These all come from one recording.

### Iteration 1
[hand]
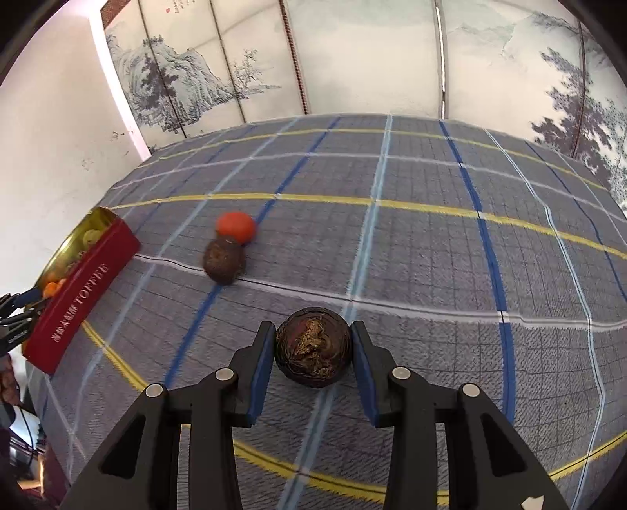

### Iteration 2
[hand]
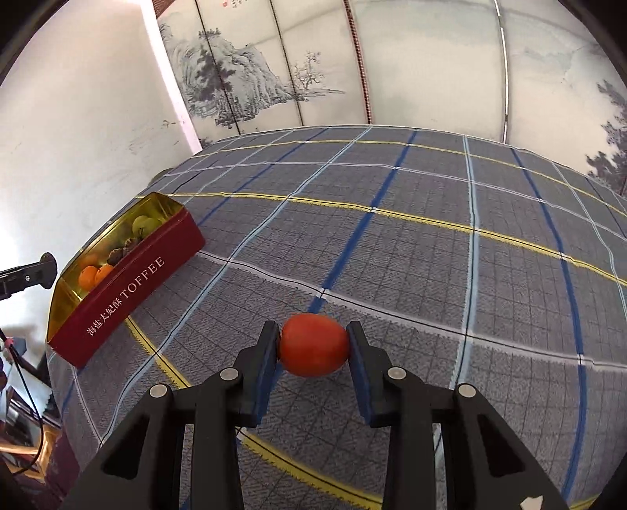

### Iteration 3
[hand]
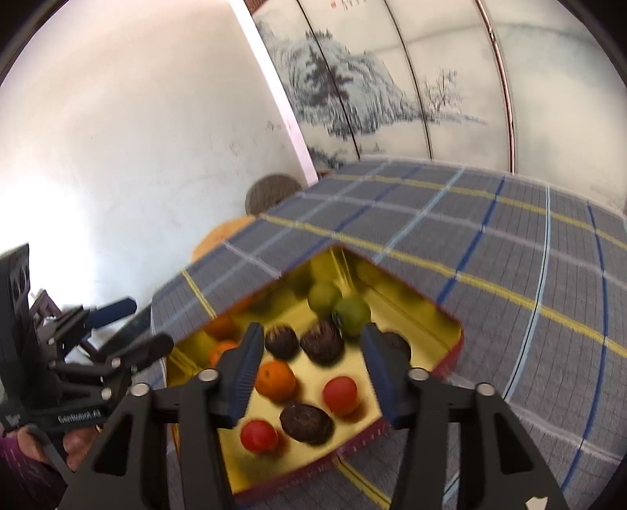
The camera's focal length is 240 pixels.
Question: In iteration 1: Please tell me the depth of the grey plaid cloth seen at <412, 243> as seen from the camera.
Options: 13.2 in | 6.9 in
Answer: 6.9 in

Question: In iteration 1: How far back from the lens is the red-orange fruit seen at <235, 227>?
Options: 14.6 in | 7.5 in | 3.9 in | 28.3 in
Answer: 7.5 in

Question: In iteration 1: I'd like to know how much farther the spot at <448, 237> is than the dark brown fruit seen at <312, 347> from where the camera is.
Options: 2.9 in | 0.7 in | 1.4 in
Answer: 2.9 in

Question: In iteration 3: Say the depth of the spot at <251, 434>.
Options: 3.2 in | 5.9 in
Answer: 5.9 in

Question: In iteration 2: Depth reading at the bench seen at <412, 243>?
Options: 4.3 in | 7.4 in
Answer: 7.4 in

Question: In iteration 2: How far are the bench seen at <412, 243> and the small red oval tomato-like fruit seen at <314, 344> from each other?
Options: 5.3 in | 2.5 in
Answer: 5.3 in

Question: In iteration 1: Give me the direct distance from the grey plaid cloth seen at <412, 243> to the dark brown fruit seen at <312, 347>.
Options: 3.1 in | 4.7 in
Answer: 4.7 in

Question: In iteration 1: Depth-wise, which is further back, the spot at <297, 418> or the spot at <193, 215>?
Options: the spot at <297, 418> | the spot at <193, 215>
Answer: the spot at <193, 215>

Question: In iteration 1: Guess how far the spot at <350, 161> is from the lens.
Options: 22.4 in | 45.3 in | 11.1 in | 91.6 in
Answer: 11.1 in

